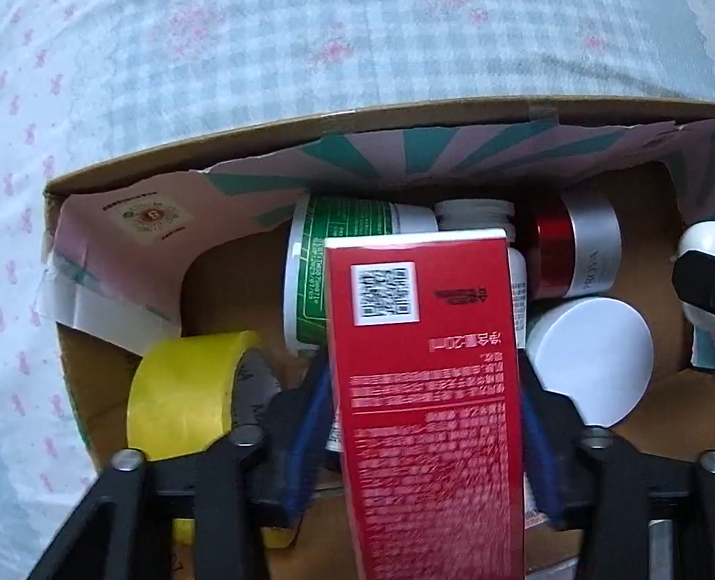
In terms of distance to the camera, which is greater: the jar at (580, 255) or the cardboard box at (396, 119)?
The jar
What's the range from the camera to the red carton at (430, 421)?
About 8.1 centimetres
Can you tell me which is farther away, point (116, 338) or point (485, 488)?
Point (116, 338)
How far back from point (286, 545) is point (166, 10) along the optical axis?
About 4.1 centimetres
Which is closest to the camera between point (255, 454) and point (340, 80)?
Point (255, 454)
